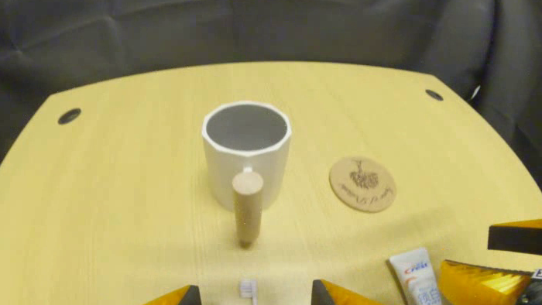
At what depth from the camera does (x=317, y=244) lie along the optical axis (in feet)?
0.810

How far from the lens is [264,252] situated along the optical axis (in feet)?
0.767

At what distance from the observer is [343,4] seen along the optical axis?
47.3 cm

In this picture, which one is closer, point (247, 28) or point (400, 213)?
point (400, 213)

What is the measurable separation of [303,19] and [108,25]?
45.9 centimetres

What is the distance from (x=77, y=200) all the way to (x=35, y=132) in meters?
0.311

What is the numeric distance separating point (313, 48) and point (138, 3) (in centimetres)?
43.8

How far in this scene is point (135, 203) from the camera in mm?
266

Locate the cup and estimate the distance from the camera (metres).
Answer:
[245, 154], 0.206 metres

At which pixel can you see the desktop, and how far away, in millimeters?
(98, 239), 217 millimeters

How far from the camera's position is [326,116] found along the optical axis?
0.435m

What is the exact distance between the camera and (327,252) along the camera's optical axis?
0.239 metres

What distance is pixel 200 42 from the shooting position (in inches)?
20.30

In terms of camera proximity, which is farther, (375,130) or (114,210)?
(375,130)

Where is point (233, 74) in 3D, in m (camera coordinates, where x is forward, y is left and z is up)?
(0.531, 0.081, 0.201)

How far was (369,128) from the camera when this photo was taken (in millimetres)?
423

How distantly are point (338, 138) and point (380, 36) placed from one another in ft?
1.357

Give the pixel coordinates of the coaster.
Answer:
[362, 183]

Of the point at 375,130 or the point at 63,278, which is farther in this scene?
the point at 375,130

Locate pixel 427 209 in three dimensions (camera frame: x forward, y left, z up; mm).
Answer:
(288, -221, -83)
